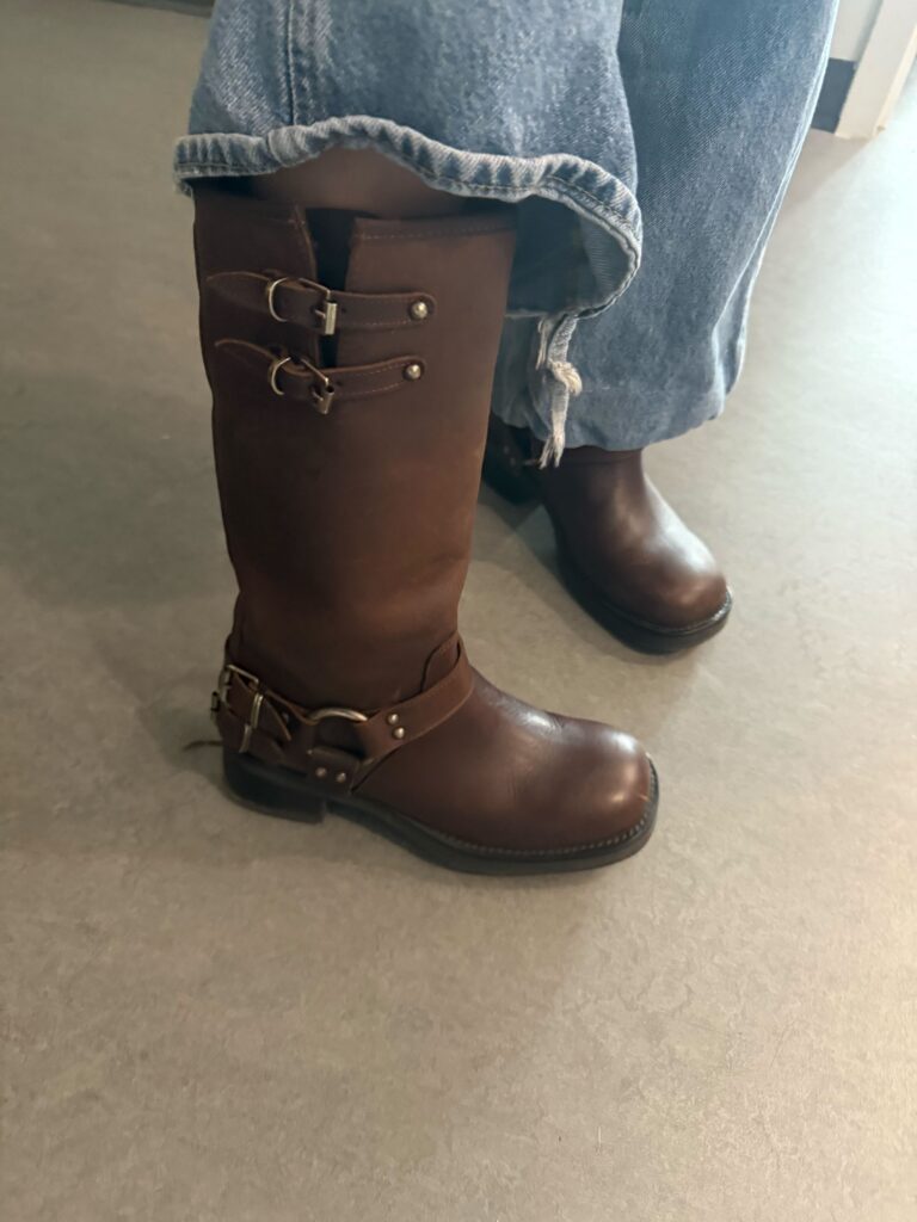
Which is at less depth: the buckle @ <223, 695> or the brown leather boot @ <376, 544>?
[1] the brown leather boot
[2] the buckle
[1]
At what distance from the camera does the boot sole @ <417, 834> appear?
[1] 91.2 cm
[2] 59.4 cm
[1]
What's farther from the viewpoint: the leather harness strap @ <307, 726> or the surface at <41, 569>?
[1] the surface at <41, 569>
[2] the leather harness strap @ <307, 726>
[1]
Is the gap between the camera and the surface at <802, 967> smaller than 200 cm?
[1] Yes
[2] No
[1]
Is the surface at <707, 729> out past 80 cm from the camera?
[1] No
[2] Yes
[2]
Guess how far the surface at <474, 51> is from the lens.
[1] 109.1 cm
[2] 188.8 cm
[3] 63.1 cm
[3]
